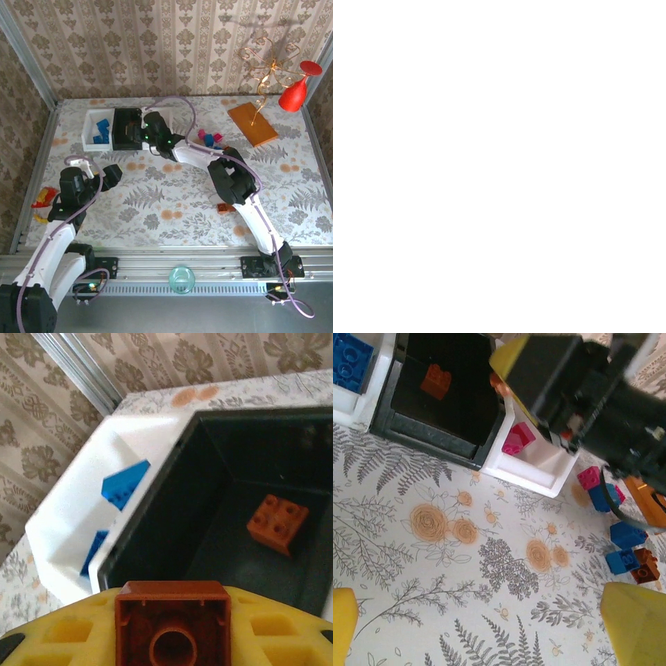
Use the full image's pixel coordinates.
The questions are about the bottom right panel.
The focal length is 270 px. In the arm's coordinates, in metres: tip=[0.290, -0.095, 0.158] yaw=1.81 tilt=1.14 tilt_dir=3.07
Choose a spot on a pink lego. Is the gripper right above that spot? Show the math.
Pink lego: at (518, 439)
Going straight down, the gripper lands at: (367, 641)
Gap right in the image: about 0.133 m
Gap up in the image: about 0.242 m
Image right, in the arm's axes = (cos(yaw), sin(yaw)) = (cos(1.81), sin(1.81)) = (-0.237, 0.972)
Image up, in the arm's axes = (-sin(yaw), cos(yaw)) = (-0.972, -0.237)
Move = gap right * image right + gap up * image up = 0.133 * (-0.237, 0.972) + 0.242 * (-0.972, -0.237) = (-0.267, 0.072) m
Goal = tip + move = (0.290, -0.095) + (-0.267, 0.072) = (0.023, -0.023) m
Length of the move = sqrt((-0.267)^2 + 0.072^2) = 0.277 m
Lined up (within 0.02 m)? 0.277 >= 0.02, so no
